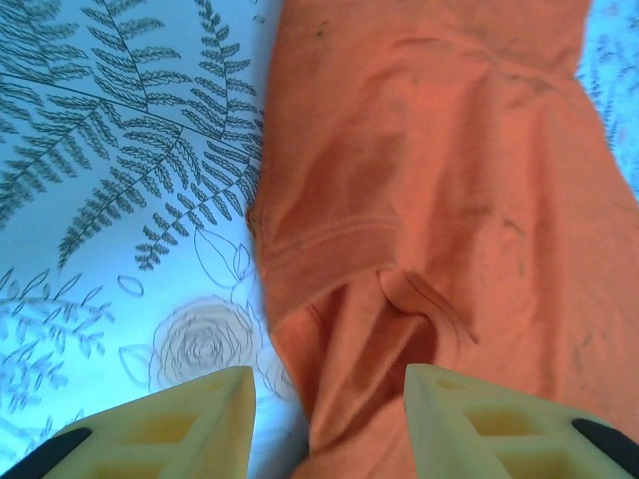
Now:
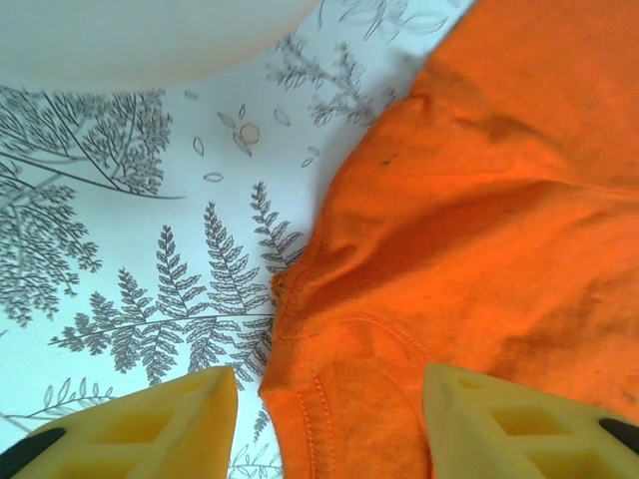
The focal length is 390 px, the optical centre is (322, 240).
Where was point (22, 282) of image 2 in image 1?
out of view
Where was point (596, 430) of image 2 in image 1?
on the gripper
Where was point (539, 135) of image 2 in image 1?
out of view
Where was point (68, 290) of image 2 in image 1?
out of view
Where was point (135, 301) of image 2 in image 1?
out of view
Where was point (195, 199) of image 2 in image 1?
out of view
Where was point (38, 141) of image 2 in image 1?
out of view
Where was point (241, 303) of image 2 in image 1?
[45, 67]
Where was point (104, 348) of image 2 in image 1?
out of view
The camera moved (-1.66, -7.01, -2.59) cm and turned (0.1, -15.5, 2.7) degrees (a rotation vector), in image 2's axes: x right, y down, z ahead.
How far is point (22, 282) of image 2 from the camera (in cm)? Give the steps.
In image 1: out of view, so can't triangulate
Depth by eye: about 12.8 cm
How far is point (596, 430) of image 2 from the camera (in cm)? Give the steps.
In image 1: it moves with the camera, so can't triangulate
Depth by eye: about 6.0 cm
